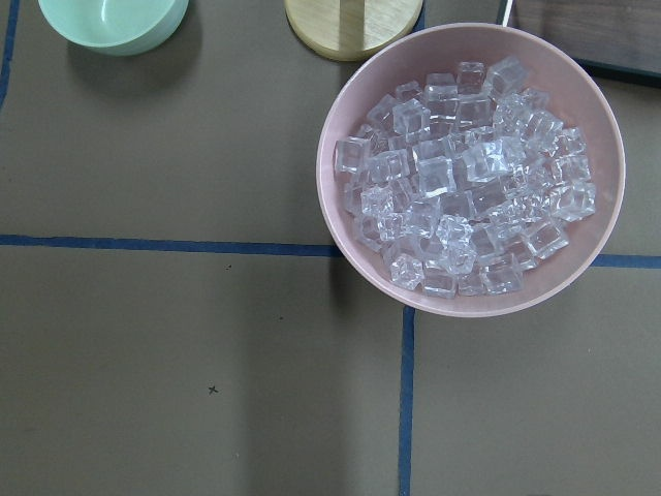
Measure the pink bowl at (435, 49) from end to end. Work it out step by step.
Physical span ≈ 20.5 cm
Edge pixels: (317, 170), (624, 170)
Span in the image = 624 − 317 = 307 px
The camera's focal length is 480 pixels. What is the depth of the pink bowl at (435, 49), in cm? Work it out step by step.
Distance = focal length × physical span ÷ span in the image = 480 × 20.5 ÷ 307 = 32.1 cm
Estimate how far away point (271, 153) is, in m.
0.437
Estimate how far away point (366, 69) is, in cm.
33.8
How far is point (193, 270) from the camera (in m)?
0.432
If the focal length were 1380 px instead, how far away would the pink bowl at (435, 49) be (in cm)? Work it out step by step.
Distance = focal length × physical span ÷ span in the image = 1380 × 20.5 ÷ 307 = 92.1 cm
